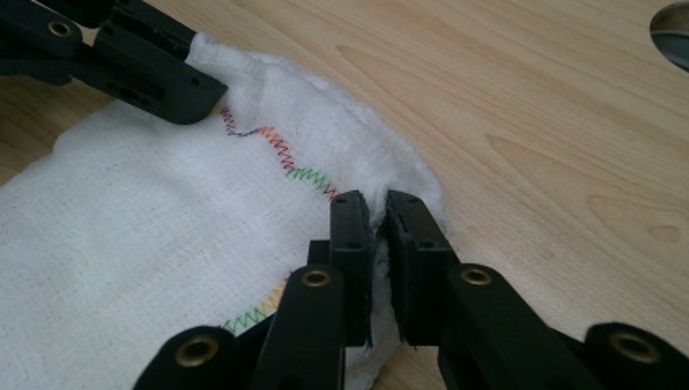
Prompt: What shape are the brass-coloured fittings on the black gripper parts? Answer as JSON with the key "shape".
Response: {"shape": "round"}

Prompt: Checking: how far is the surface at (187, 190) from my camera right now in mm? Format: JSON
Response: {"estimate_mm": 97}

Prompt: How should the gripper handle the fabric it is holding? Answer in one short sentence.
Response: Pinch it firmly by the edge and move it slowly so it doesn't slip or snag.

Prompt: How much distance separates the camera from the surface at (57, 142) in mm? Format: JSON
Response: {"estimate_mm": 109}

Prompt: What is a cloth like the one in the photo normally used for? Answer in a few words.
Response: Wiping and cleaning

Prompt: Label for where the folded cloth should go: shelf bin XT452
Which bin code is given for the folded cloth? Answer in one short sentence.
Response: The folded cloth should go in bin XT452.

